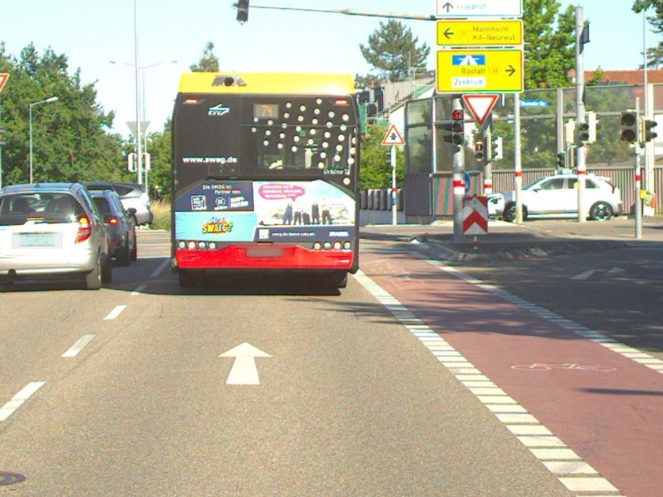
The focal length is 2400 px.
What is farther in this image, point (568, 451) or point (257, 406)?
point (257, 406)

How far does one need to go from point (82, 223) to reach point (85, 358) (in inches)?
544

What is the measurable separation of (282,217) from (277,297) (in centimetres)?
107

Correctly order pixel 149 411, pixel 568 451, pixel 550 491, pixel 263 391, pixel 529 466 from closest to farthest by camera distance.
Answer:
pixel 550 491
pixel 529 466
pixel 568 451
pixel 149 411
pixel 263 391

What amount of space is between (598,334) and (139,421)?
1073cm

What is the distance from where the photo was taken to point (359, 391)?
1799 cm

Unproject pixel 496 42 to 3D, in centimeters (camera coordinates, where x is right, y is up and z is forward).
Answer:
(381, 471, 5511)

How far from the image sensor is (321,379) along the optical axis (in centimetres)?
1905

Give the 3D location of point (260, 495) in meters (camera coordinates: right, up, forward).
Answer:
(-0.35, -1.21, 11.82)

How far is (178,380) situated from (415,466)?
5.91 m

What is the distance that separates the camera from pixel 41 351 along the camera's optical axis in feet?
73.3

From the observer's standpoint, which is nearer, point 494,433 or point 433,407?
point 494,433

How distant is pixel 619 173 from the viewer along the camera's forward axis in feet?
245

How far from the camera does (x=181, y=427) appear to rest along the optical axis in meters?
15.2

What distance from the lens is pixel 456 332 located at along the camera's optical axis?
25.4 m

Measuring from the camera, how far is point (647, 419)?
16047 mm

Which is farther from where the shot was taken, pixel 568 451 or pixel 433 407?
pixel 433 407

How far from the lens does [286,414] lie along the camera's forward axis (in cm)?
1617

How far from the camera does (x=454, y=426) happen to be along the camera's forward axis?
15461 mm

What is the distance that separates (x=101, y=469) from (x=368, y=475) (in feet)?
4.69

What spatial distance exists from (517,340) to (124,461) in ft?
37.4

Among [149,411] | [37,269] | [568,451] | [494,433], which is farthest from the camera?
[37,269]

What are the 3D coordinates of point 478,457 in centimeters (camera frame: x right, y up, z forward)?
(83, -118, 1364)
